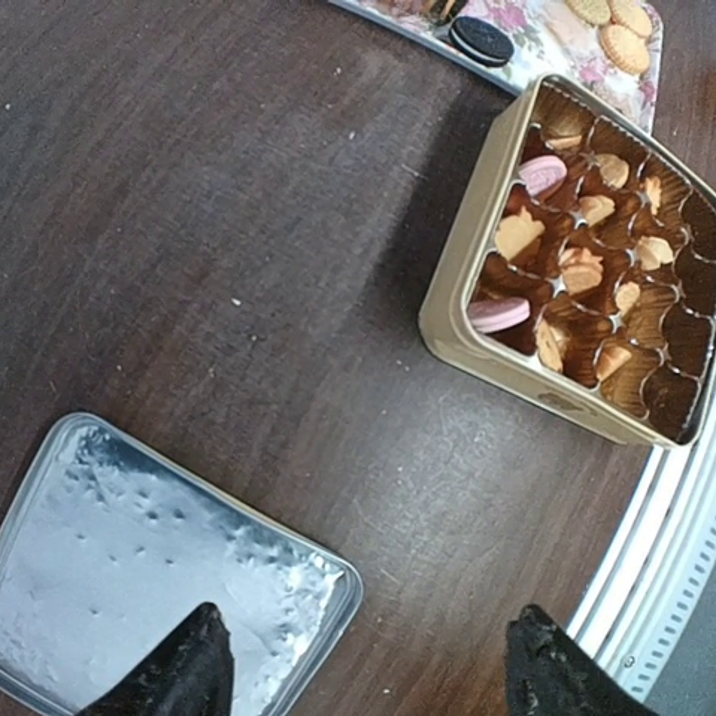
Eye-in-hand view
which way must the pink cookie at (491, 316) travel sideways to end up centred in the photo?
Left.
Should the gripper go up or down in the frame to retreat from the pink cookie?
Down.
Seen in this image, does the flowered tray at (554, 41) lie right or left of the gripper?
Right.
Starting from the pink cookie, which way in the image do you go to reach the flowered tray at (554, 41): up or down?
Up.
